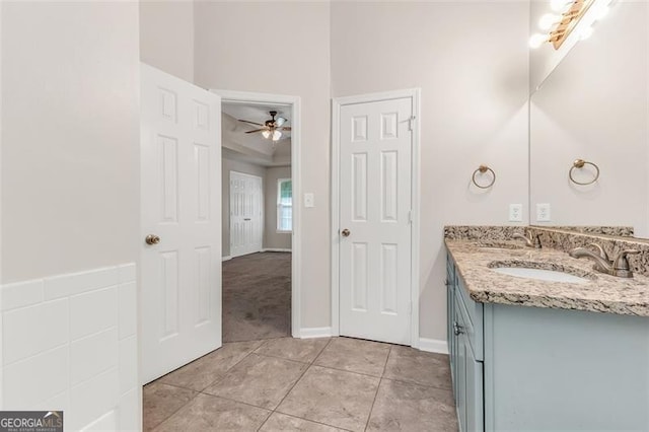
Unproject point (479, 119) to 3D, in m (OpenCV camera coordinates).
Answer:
(1.11, -0.70, 2.14)

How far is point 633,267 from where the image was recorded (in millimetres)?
1039

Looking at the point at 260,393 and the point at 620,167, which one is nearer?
the point at 620,167

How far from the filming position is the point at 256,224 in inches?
303

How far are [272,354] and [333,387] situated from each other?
2.00 ft

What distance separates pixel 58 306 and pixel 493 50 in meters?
2.70

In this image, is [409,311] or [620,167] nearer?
[620,167]

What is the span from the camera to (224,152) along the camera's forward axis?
239 inches

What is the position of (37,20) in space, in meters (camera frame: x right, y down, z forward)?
(-0.63, -0.43, 0.65)

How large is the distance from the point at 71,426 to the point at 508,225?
7.91ft

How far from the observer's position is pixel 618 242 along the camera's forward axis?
1.14 meters

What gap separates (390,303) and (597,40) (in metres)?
1.94

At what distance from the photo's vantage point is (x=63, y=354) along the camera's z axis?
708 millimetres

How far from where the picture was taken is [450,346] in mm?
1843

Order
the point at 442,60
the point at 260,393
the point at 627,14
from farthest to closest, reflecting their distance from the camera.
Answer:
the point at 442,60, the point at 260,393, the point at 627,14

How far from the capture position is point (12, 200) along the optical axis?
2.05 ft

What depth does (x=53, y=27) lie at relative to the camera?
683 millimetres

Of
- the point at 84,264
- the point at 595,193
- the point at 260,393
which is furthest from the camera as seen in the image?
the point at 260,393

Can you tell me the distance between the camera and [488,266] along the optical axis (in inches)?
48.6

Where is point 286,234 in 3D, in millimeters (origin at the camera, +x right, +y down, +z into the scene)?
(-1017, 502, 7934)

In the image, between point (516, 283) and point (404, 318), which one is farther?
point (404, 318)

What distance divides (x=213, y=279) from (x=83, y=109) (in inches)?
66.2

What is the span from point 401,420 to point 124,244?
4.85ft
